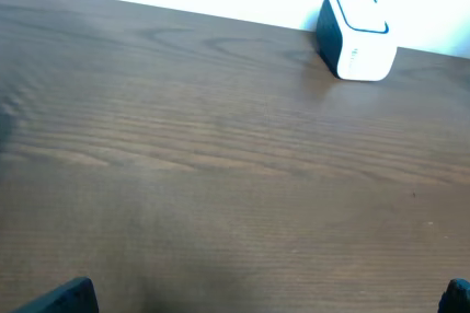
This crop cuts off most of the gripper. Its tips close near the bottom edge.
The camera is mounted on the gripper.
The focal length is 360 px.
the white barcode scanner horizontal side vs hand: Right.
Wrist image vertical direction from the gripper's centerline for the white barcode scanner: Up.
